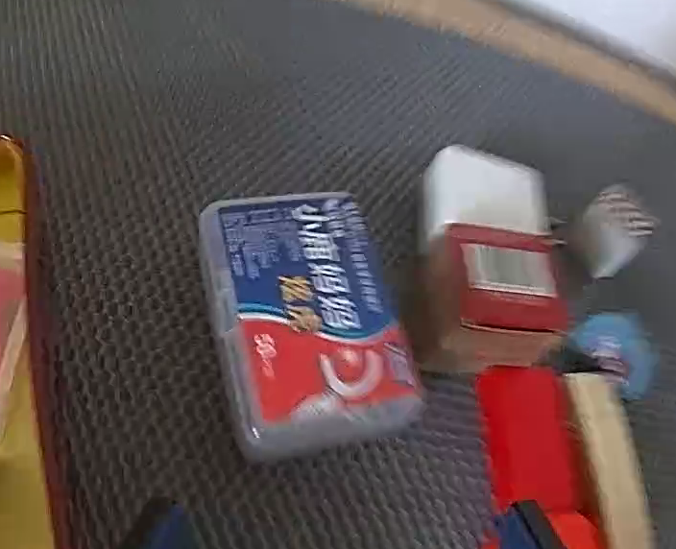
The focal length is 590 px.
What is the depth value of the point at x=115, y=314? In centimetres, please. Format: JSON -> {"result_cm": 21.4}
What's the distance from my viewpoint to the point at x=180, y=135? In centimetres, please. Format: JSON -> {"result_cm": 26.1}
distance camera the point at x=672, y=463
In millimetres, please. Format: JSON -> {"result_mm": 247}
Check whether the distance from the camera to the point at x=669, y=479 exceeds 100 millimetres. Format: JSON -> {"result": true}
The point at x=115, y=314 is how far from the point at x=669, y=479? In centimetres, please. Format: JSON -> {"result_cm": 26.2}
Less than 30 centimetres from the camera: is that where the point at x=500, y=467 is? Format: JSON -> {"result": true}
